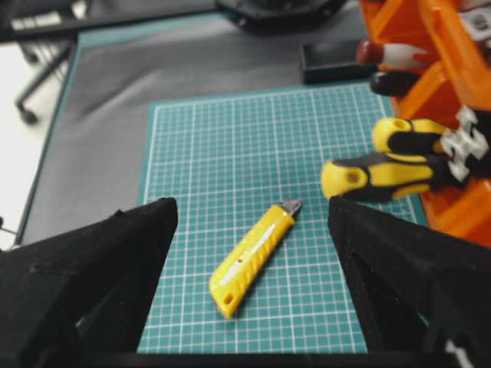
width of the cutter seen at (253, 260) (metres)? around 0.031 m
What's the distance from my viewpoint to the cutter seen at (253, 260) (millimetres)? around 451 mm
